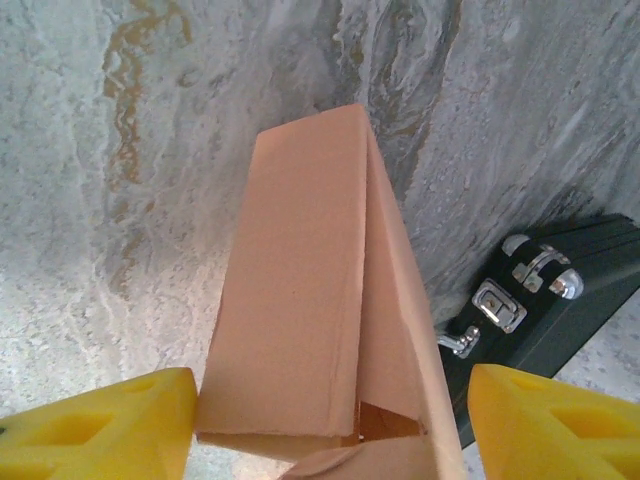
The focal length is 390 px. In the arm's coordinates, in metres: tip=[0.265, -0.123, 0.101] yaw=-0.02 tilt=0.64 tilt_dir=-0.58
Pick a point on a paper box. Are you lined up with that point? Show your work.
Paper box: at (323, 362)
Spot straight below the gripper: (202, 194)
Offset right in the picture ≈ -0.001 m
Offset up in the picture ≈ 0.014 m (measured in the arm's xy plane; from this camera angle, the point appears below the landing spot)
Picture right, in the arm's axes = (cos(yaw), sin(yaw)) = (cos(-0.02), sin(-0.02)) = (1.000, -0.020)
Picture up, in the arm's axes = (-sin(yaw), cos(yaw)) = (0.020, 1.000)
Move = offset right * picture right + offset up * picture up = -0.001 * (1.000, -0.020) + 0.014 * (0.020, 1.000) = (-0.001, 0.014) m
Goal = tip + move = (0.265, -0.123) + (-0.001, 0.014) = (0.264, -0.109) m
Length of the move = sqrt((-0.001)^2 + 0.014^2) = 0.014 m
Lined up (within 0.02 m)? 0.014 < 0.02, so yes
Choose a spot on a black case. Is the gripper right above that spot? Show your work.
Black case: at (598, 249)
Spot straight below the gripper: (202, 194)
Offset right in the picture ≈ 0.283 m
Offset up in the picture ≈ -0.139 m
Picture right, in the arm's axes = (cos(yaw), sin(yaw)) = (cos(-0.02), sin(-0.02)) = (1.000, -0.020)
Picture up, in the arm's axes = (-sin(yaw), cos(yaw)) = (0.020, 1.000)
Move = offset right * picture right + offset up * picture up = 0.283 * (1.000, -0.020) + (-0.139) * (0.020, 1.000) = (0.280, -0.145) m
Goal = tip + move = (0.265, -0.123) + (0.280, -0.145) = (0.545, -0.268) m
Length of the move = sqrt(0.280^2 + (-0.145)^2) = 0.315 m
Lined up (within 0.02 m)? 0.315 >= 0.02, so no
